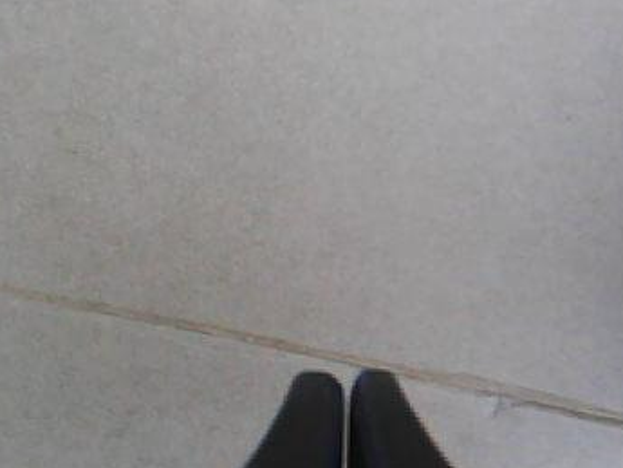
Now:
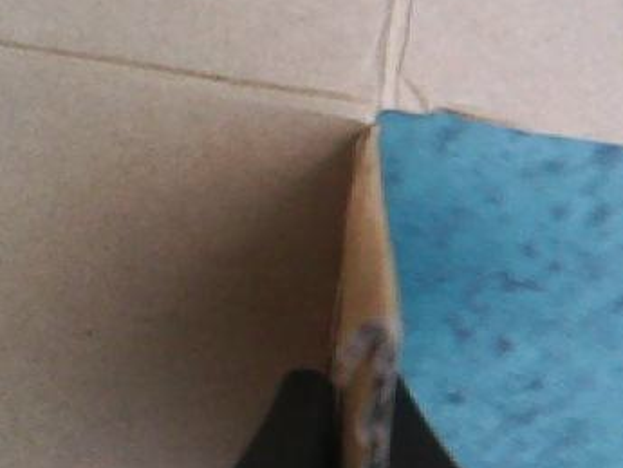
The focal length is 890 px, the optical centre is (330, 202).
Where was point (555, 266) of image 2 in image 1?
out of view
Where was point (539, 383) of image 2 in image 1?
out of view
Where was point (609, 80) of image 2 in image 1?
out of view
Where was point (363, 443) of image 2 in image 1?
on the gripper
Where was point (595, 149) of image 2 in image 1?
out of view
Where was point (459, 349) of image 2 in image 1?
out of view
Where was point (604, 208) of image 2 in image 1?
out of view
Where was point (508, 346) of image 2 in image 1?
out of view
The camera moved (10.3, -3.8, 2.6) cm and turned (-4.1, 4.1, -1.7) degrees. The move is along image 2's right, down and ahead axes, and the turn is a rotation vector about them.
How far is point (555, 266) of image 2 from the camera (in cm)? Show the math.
Match in image 1: out of view, so can't triangulate
Estimated depth: about 14.8 cm
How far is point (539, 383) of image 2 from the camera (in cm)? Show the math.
Match in image 1: out of view, so can't triangulate
Estimated depth: about 15.2 cm
